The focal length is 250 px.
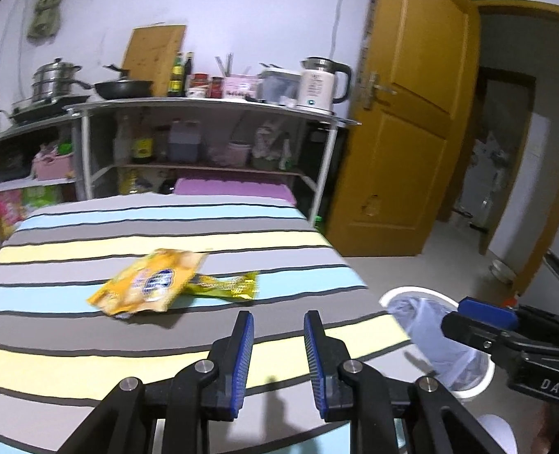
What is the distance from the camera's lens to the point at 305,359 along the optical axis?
211 millimetres

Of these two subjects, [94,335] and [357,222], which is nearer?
[94,335]

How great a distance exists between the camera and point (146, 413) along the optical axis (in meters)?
0.054

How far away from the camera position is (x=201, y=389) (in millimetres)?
62

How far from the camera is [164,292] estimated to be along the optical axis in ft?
0.659

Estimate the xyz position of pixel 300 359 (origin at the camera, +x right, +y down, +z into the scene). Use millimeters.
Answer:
(19, 123, 210)

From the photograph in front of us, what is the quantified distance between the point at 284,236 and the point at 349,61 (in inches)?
52.93

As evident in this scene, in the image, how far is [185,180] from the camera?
1134 millimetres

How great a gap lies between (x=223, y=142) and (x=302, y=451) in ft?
4.494

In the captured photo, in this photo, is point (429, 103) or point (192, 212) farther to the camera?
point (429, 103)

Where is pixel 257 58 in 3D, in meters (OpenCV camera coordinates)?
(-0.115, -0.901, 1.124)

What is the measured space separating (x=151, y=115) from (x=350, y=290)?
1.209m

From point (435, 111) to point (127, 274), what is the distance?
58.43 inches

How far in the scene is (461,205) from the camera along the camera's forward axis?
2.621 m

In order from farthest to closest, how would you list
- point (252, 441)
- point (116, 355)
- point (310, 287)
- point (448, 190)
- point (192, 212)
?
point (448, 190)
point (192, 212)
point (310, 287)
point (116, 355)
point (252, 441)

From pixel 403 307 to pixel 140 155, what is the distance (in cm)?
124.2

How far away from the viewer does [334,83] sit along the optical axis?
86.6 centimetres

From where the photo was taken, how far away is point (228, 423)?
0.143 m

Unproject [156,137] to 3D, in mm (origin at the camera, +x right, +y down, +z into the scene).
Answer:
(-605, -459, 1094)

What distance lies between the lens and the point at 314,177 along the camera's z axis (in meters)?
1.238

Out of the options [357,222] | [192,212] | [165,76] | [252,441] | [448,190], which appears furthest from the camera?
[448,190]

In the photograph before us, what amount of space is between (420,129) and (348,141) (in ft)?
1.477

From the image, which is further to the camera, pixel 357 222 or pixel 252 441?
pixel 357 222
